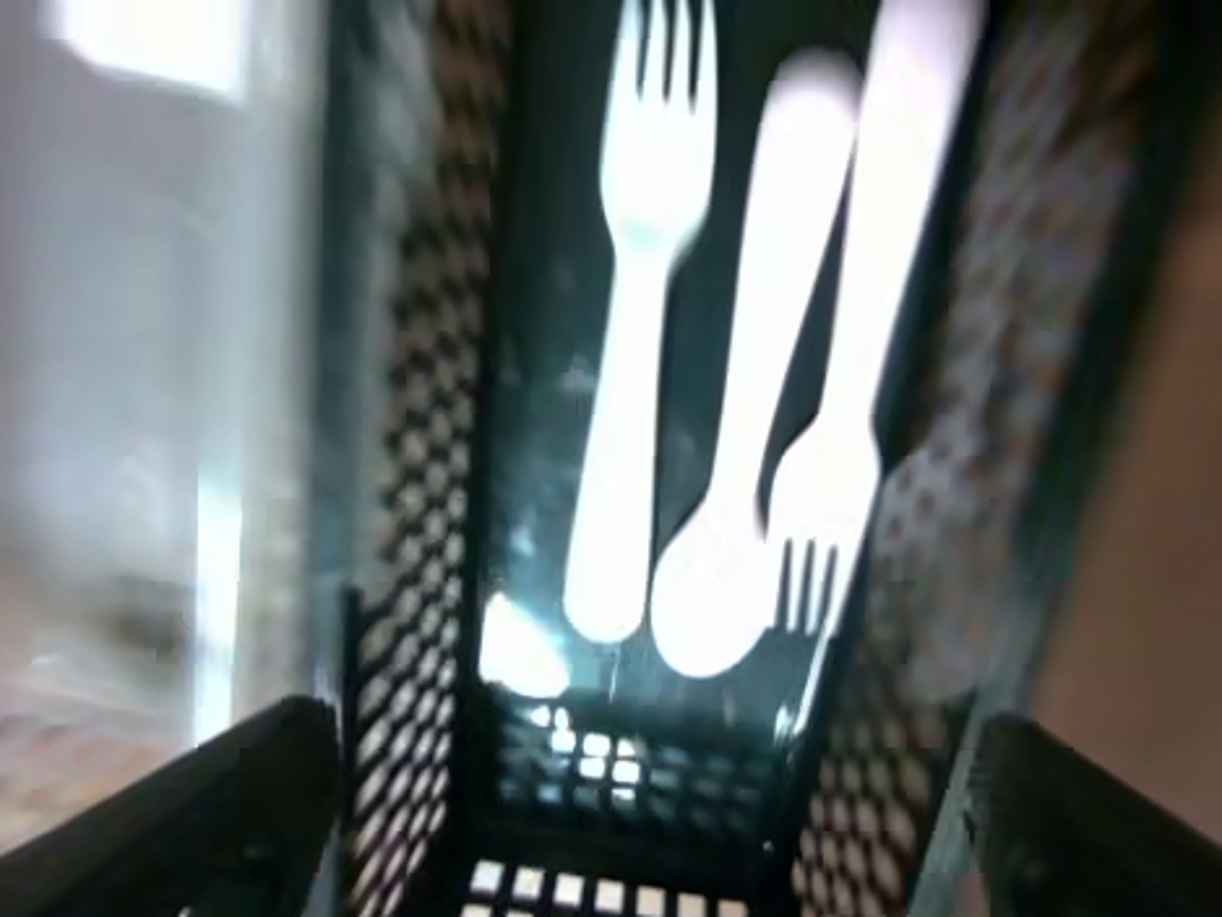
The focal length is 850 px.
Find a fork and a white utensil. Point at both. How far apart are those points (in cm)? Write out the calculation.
Fork: pixel (660, 115), depth ≈ 19.2 cm
White utensil: pixel (712, 595), depth ≈ 22.7 cm
Offset across the image ≈ 11.5 cm
Depth offset = 22.7 - 19.2 = 3.5 cm
Straight-line distance = √(offset across the image² + depth offset²) = √(11.5² + 3.5²) = 12.0 cm
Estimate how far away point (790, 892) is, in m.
0.243
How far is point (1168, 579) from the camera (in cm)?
23.1
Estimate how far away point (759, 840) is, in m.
0.256
